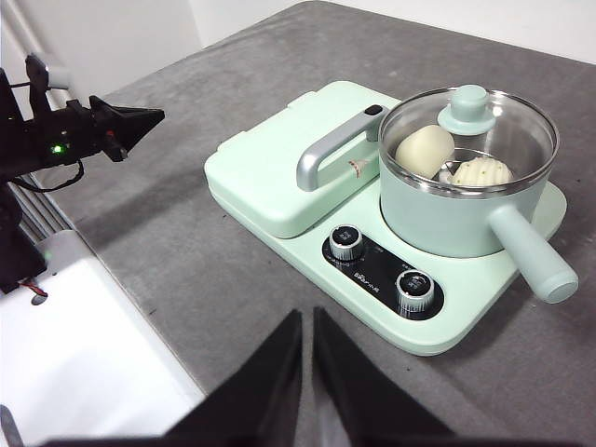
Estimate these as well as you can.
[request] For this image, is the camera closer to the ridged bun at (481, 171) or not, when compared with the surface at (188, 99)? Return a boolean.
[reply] true
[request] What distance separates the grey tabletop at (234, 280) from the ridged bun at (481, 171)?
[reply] about 290 mm
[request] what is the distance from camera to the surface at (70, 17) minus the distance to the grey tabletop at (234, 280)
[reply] about 853 mm
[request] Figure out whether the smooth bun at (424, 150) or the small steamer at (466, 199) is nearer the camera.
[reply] the small steamer
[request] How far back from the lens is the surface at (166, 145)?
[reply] about 701 mm
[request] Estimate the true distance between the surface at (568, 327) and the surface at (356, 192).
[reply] about 249 mm
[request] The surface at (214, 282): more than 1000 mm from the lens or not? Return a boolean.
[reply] false
